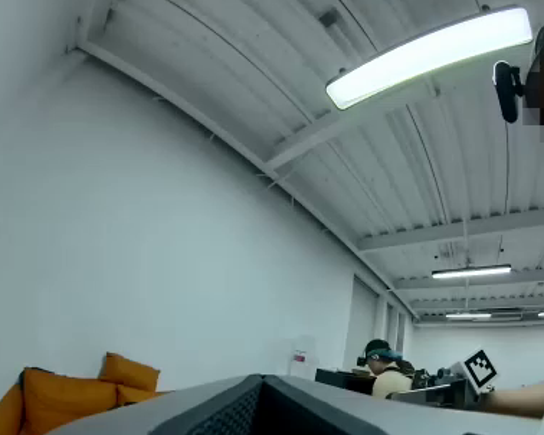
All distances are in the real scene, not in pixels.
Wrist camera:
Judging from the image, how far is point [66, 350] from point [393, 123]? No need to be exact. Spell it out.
Two hundred fifty-three centimetres
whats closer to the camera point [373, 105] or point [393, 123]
Point [373, 105]
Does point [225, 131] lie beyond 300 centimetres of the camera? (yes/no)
No
